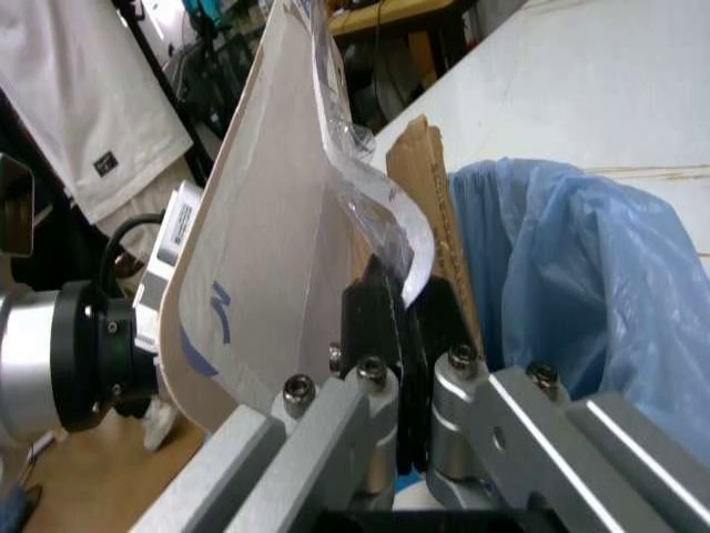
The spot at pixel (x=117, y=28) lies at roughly 0.882 m from the camera.
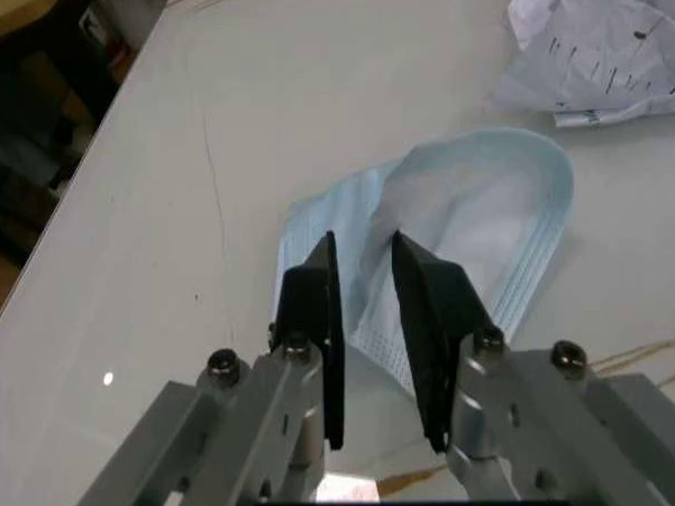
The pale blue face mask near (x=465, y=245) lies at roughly 0.166 m from the camera.
